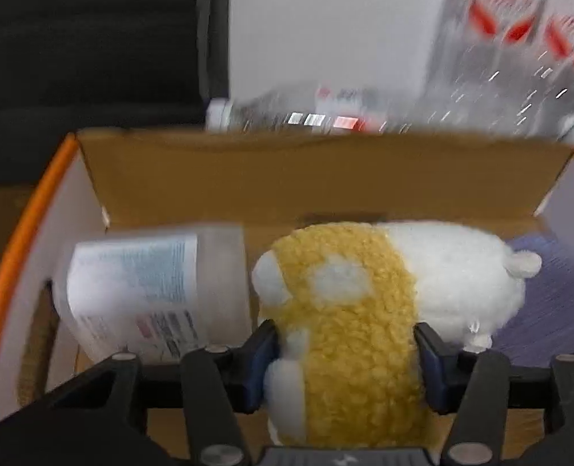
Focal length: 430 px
Of the two, the white plastic bottle @ (155, 293) and pixel (497, 420), which is closest to the camera?
(a) pixel (497, 420)
(b) the white plastic bottle @ (155, 293)
-> a
Next: pixel (392, 201) or the open cardboard box @ (16, 264), which is closer to the camera?
(a) the open cardboard box @ (16, 264)
(b) pixel (392, 201)
-> a
Can you tell if pixel (197, 409) is more than 44 mm away from the camera?
(a) No
(b) Yes
-> b
Which object has the greater depth, pixel (381, 349) or pixel (202, 185)?
(a) pixel (202, 185)
(b) pixel (381, 349)
-> a
Relative to the camera, is pixel (264, 342) nearer than pixel (209, 64)?
(a) No
(b) Yes
-> b
